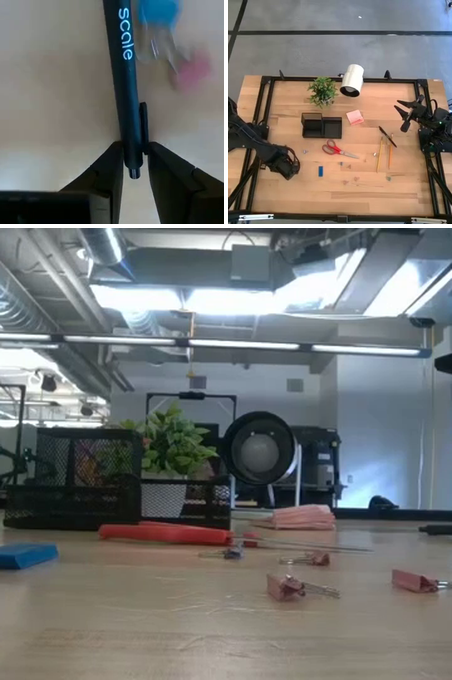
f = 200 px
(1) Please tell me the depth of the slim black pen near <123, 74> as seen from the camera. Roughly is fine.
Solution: around 3 inches
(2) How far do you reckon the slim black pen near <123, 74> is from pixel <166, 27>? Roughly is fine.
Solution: around 1 inch
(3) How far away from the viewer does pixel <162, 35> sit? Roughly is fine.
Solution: around 3 inches
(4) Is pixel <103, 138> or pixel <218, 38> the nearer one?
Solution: pixel <218, 38>
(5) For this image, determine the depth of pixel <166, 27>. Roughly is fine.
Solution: around 3 inches
